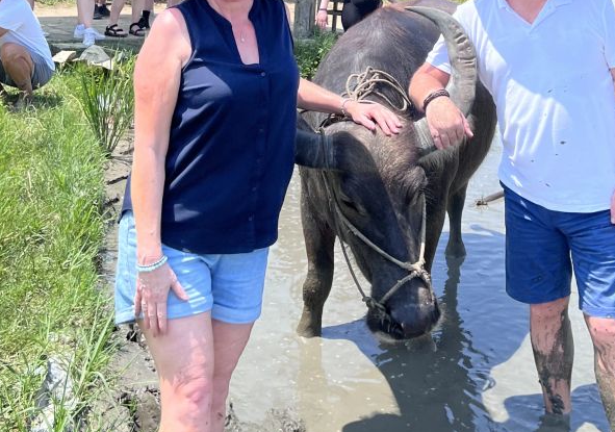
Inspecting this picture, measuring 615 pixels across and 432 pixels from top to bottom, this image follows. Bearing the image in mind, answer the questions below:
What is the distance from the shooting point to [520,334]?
497 centimetres

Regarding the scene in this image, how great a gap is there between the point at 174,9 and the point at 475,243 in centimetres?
422

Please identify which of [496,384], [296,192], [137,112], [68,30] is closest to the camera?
[137,112]

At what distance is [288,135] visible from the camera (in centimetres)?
292

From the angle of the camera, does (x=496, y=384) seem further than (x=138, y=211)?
Yes

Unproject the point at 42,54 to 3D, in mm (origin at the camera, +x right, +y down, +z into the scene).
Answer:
(-2301, -1402, 8068)

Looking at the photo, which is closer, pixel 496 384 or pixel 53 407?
pixel 53 407

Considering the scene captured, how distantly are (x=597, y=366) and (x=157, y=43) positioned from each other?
2070mm

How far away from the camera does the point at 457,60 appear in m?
3.41

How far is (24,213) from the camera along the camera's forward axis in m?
5.00

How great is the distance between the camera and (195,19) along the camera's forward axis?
8.63ft

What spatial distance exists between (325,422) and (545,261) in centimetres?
125

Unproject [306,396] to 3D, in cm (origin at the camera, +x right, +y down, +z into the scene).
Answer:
(0, 85, 426)

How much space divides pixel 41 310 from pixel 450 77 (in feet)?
6.80

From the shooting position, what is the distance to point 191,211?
8.80 feet

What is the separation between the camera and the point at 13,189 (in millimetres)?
5215

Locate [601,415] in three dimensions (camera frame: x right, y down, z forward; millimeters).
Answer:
(1326, 901, 3982)

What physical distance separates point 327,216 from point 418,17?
168 centimetres

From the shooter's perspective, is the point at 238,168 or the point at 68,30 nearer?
the point at 238,168

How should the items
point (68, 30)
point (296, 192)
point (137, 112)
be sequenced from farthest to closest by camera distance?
point (68, 30), point (296, 192), point (137, 112)

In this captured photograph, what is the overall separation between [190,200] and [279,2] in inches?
29.1

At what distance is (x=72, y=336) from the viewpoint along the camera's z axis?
13.0 ft

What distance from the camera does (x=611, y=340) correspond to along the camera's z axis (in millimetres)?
3344
